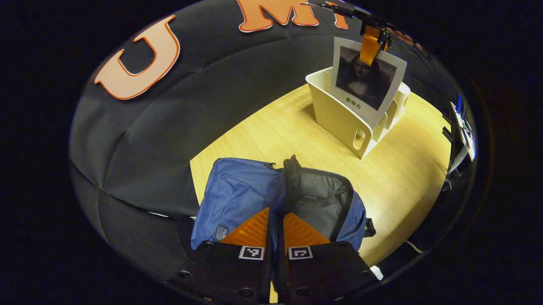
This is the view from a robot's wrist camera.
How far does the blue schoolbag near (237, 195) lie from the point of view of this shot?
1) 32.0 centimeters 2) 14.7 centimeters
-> 1)
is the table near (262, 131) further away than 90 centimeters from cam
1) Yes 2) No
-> 2)
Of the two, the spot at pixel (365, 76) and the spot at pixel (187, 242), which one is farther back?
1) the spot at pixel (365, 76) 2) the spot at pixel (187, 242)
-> 2)
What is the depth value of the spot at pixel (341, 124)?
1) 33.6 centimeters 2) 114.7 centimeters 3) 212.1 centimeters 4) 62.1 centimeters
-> 1)
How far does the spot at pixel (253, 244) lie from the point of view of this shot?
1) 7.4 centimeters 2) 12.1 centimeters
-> 1)
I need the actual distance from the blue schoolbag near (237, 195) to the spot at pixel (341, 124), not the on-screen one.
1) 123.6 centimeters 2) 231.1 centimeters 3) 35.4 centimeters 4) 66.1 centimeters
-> 3)
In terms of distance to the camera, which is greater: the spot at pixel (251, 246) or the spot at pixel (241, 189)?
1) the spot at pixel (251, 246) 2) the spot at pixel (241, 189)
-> 2)
